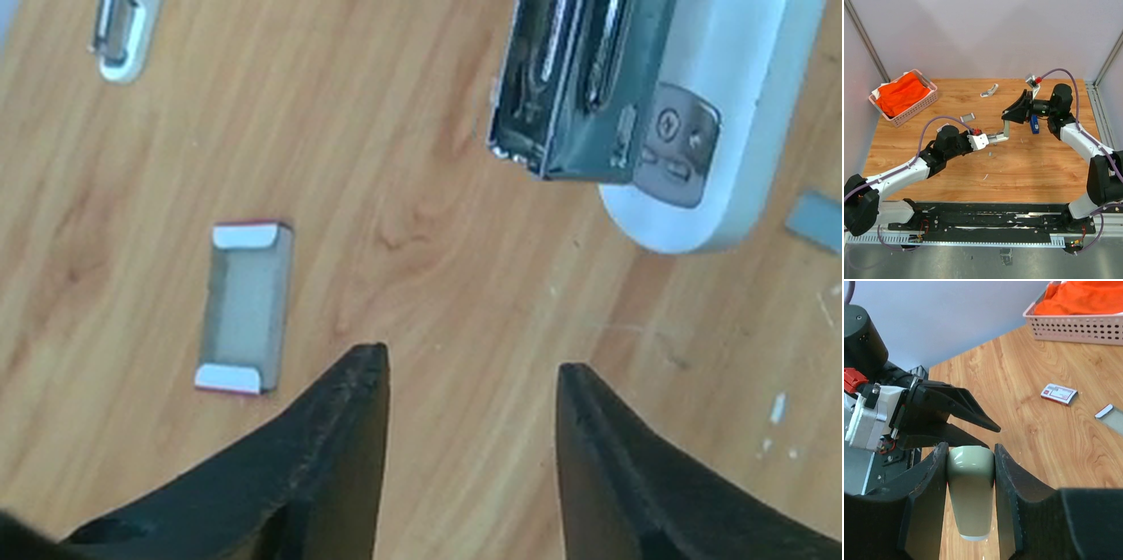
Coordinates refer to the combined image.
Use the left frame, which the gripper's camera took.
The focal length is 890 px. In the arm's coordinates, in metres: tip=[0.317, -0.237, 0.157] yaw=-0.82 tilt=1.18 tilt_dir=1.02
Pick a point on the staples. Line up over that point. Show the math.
Staples: at (822, 221)
Going straight down, the gripper lands at: (735, 419)
Error right in the picture ≈ 0.029 m
Error up in the picture ≈ 0.056 m
Picture right, in the arm's axes = (cos(yaw), sin(yaw)) = (cos(-0.82), sin(-0.82)) = (0.682, -0.731)
Picture up, in the arm's axes = (-sin(yaw), cos(yaw)) = (0.731, 0.682)
Move = error right * picture right + error up * picture up = 0.029 * (0.682, -0.731) + 0.056 * (0.731, 0.682) = (0.061, 0.017) m
Target = tip + move = (0.317, -0.237) + (0.061, 0.017) = (0.378, -0.220) m
Distance to move = sqrt(0.061^2 + 0.017^2) = 0.063 m
Lined up before moving (within 0.02 m)? 0.063 >= 0.02, so no
